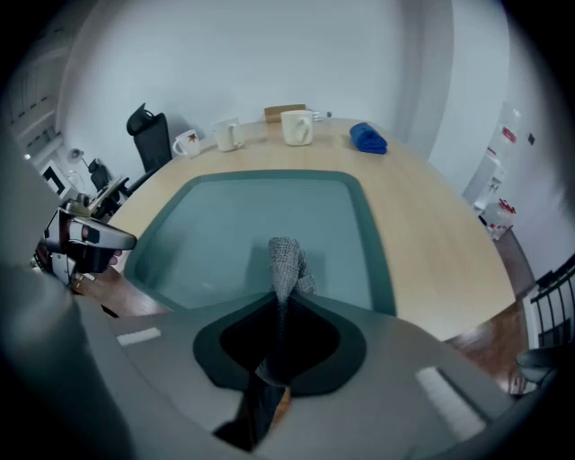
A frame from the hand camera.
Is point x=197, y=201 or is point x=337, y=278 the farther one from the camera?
point x=197, y=201

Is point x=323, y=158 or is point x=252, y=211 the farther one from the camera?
point x=323, y=158

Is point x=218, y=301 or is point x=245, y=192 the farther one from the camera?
point x=245, y=192

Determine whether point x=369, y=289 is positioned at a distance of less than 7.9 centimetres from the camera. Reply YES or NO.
NO

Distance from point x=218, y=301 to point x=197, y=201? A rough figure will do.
19 centimetres

